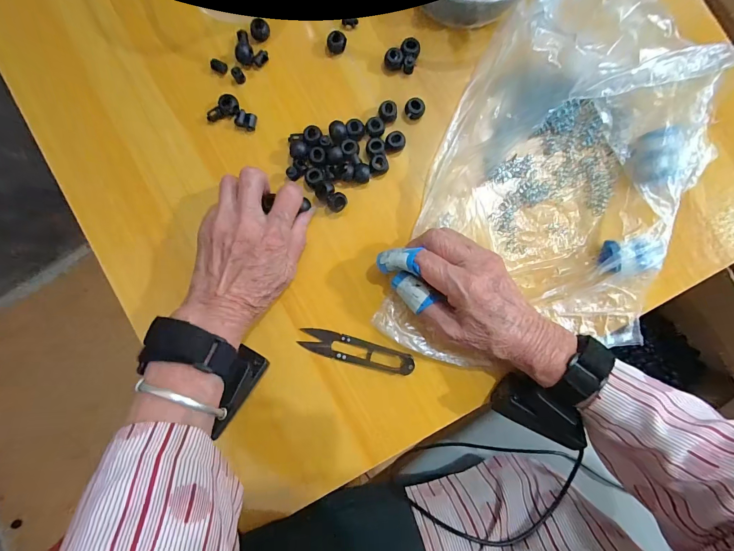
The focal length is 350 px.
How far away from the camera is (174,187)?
1.054 ft

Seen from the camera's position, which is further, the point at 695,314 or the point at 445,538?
the point at 695,314

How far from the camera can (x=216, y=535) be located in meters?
0.19

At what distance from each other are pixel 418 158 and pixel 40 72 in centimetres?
36.5

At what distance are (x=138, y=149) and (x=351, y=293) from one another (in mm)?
239

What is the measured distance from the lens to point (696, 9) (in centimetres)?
31.7

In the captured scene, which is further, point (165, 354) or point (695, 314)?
point (695, 314)

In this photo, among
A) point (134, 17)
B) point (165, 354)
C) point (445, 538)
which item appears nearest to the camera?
point (165, 354)

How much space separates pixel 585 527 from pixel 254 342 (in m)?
0.32

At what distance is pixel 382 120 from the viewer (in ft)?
1.02

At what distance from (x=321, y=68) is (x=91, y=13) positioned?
229mm

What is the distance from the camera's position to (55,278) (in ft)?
2.94

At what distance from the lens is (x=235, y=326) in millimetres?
266

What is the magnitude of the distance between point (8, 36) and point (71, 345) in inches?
35.55

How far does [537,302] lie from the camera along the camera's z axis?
1.003 feet

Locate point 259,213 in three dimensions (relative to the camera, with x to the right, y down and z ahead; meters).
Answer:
(-0.085, -0.049, 0.276)

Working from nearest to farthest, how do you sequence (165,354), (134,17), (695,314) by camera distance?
(165,354), (134,17), (695,314)

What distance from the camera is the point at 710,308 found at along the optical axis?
62.7 cm

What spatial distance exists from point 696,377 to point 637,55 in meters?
0.77

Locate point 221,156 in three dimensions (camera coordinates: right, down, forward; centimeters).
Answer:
(-13.6, -11.1, 32.5)

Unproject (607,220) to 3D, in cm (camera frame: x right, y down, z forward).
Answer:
(21.3, -4.9, 30.8)

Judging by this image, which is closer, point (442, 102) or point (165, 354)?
point (165, 354)

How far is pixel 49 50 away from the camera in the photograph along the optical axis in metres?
0.33
